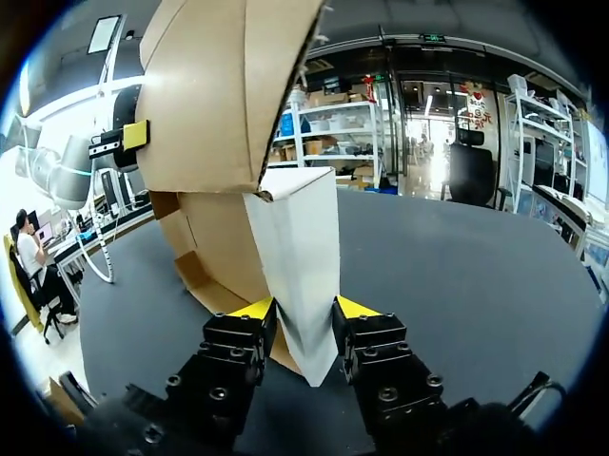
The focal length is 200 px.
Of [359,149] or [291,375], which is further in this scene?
[359,149]

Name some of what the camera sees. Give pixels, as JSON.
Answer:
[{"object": "brown panel", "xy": [220, 95]}]

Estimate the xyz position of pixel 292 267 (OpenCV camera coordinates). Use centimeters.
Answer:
(-0.5, 1.5, 7.6)

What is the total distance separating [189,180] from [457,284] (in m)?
0.265

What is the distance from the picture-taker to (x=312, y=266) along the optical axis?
0.082 meters

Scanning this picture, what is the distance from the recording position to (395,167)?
232.8cm

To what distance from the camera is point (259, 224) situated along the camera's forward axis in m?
0.078

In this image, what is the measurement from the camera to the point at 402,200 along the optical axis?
0.464 metres

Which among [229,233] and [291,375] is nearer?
[291,375]

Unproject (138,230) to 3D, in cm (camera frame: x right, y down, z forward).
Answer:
(-54.9, 0.7, 48.5)

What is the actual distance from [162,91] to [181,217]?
165 millimetres

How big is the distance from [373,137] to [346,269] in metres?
2.431

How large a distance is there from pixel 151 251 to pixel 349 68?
14.576ft

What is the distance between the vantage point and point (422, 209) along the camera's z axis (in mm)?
393

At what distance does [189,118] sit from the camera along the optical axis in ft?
0.248

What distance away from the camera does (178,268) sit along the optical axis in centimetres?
21.7

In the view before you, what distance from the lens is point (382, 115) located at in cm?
222.5

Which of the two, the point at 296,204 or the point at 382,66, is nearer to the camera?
the point at 296,204
